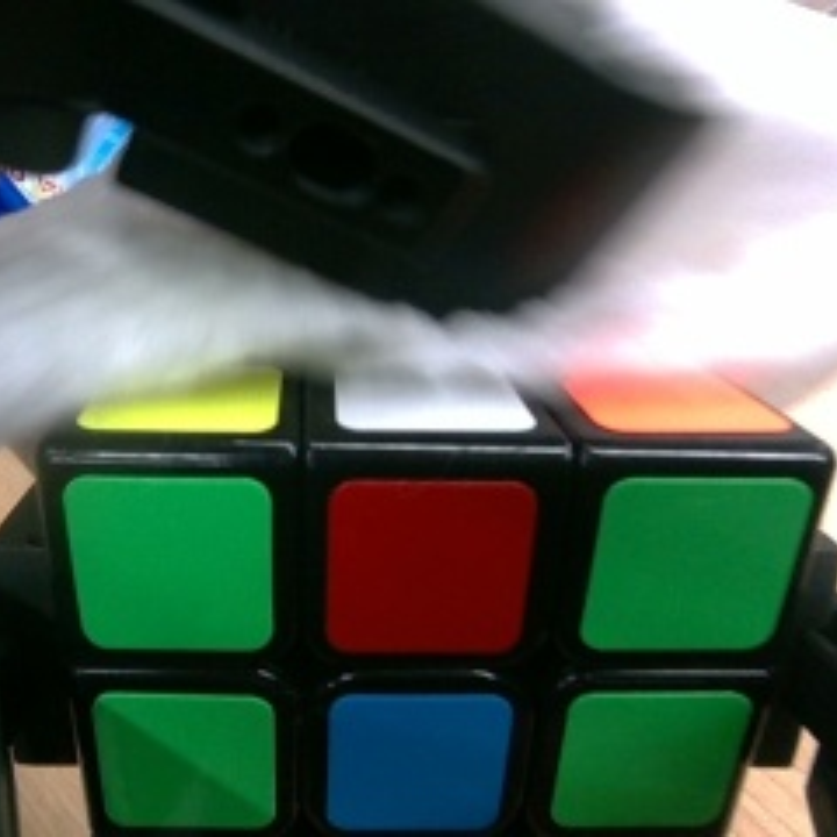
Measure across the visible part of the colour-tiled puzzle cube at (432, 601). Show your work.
Physical size: about 5.4 cm
Opposite edges: (61, 601), (796, 601)
Size in pixels = 796 - 61 = 735 px
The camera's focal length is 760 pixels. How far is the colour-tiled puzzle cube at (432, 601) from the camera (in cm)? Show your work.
Distance from the camera = focal length * physical size / size in pixels = 760 * 5.4 / 735 = 5.6 cm
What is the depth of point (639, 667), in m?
0.058
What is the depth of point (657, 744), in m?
0.061
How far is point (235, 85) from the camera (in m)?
0.050
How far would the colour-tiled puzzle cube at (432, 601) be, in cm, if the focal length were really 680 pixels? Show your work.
Distance from the camera = focal length * physical size / size in pixels = 680 * 5.4 / 735 = 5.0 cm
